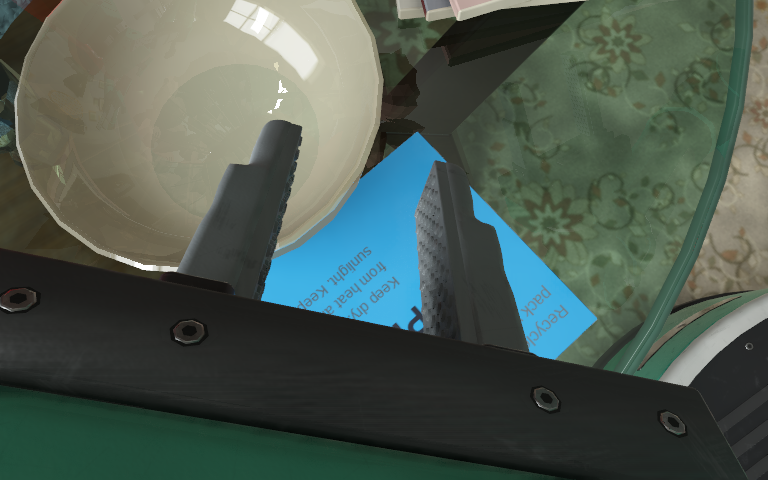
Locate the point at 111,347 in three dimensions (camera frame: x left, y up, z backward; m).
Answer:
(0.033, -0.013, -0.065)

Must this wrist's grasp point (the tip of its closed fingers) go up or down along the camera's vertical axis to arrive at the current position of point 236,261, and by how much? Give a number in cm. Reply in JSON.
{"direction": "down", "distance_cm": 2.5}

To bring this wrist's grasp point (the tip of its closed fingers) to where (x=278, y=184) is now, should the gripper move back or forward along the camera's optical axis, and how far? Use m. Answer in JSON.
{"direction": "back", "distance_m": 0.036}

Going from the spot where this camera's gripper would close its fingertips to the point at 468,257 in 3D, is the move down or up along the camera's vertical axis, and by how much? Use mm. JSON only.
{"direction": "down", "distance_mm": 25}

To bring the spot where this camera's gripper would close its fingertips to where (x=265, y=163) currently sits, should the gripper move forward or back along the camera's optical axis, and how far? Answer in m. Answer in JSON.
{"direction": "back", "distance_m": 0.032}

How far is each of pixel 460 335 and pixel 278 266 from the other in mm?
178

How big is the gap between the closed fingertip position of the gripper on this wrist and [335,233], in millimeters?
111

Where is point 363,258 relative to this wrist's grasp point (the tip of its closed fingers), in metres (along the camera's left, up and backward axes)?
(0.003, -0.030, -0.106)

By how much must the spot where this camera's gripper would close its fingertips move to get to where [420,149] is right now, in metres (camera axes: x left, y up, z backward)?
(-0.026, 0.026, -0.117)

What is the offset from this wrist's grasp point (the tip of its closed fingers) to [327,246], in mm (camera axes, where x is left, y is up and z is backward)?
(22, -24, -107)

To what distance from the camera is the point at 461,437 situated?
69mm

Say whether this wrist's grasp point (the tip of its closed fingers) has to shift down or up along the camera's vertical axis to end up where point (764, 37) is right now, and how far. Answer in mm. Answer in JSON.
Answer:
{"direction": "up", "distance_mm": 298}

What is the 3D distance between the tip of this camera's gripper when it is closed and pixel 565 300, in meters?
0.15

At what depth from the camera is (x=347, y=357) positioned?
0.243 feet

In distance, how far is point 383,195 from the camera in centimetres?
27.6

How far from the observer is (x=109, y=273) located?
7.4cm

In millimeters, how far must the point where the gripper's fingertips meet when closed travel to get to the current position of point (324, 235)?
112

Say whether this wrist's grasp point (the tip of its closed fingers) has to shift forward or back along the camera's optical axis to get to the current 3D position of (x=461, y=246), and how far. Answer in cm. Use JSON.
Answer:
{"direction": "back", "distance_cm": 3.7}

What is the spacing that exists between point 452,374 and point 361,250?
0.638ft
